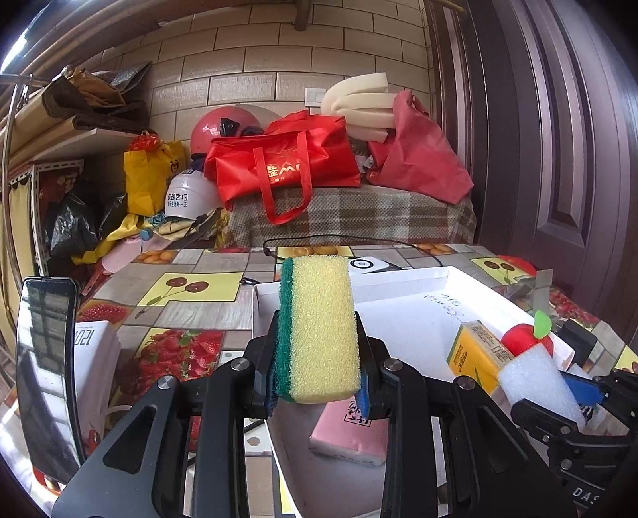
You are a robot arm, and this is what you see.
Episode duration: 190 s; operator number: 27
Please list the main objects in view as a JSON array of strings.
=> ["yellow and green sponge", "black gripper", "white tray", "pink pack", "yellow box", "red round object with a green leaf", "smartphone", "red bags", "yellow bag", "white cap", "patterned tablecloth", "brown door"]
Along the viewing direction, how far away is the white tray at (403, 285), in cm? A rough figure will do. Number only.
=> 33
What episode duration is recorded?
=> The recorded episode duration is 190 seconds.
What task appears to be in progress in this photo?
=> A gripper appears to be picking up or placing a sponge at a white tray containing several small items.
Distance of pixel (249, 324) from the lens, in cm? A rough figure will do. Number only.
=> 27
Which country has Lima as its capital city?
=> Peru
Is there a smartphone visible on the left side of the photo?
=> Yes, there is.
